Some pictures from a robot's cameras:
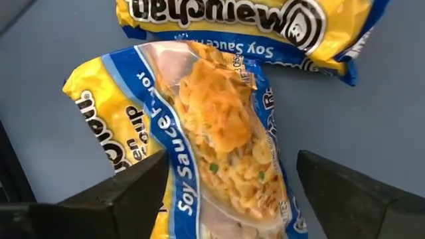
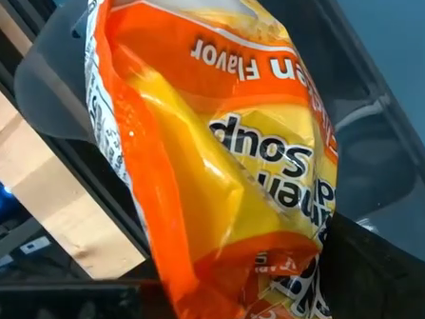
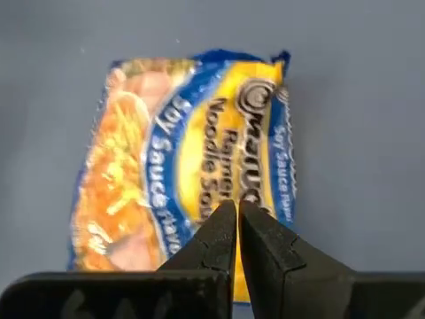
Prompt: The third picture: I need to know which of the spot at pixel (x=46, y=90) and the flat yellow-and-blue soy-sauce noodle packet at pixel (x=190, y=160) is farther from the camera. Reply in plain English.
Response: The spot at pixel (x=46, y=90), I'd say.

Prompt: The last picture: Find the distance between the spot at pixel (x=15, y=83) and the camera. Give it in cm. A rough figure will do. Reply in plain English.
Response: 21 centimetres or so.

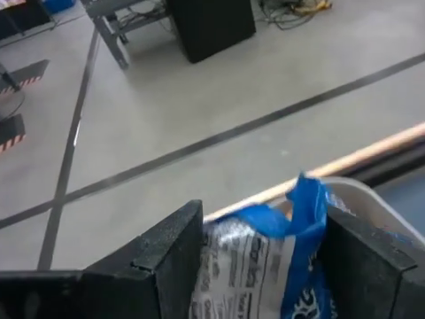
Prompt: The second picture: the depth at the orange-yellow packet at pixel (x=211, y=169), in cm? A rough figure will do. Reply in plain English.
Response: Depth: 6 centimetres.

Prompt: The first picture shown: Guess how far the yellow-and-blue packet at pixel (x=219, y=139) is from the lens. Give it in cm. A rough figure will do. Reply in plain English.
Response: The depth is 9 centimetres.

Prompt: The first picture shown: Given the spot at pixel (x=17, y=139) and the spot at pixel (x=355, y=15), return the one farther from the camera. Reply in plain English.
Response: Farther: the spot at pixel (x=17, y=139)

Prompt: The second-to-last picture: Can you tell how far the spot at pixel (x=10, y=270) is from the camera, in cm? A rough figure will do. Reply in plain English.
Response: Somewhere near 18 centimetres.

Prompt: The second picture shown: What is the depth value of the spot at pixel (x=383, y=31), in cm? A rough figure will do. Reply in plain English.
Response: Maybe 15 centimetres.

